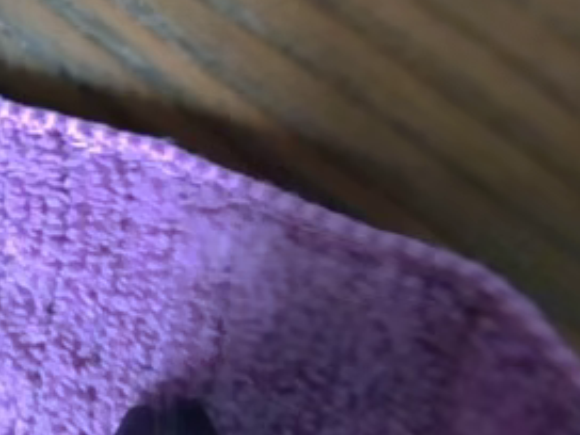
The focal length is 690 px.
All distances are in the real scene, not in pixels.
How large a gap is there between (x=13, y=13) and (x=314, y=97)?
1.47 inches

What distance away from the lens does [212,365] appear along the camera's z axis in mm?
90

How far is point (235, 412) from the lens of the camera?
92 mm

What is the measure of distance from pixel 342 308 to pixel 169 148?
0.097 feet

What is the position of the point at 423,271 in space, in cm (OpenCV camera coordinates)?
(1.6, 0.7, 8.9)

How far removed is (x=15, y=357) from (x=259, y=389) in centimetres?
3.2

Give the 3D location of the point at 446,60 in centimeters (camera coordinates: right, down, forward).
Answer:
(1.8, -1.8, 8.4)

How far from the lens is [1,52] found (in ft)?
0.258

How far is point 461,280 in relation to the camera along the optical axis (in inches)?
3.50

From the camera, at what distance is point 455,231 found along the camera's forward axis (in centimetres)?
9.0

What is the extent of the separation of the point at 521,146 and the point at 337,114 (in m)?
0.022

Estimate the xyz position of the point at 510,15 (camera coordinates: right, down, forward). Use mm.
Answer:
(24, -23, 84)

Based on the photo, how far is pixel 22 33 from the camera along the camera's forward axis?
7.8 cm

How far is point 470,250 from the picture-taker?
0.091 meters

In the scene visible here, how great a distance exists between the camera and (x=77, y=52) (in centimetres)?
8.0

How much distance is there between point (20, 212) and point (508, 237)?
0.060m

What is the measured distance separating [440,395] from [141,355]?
0.039 m

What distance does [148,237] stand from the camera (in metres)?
0.085
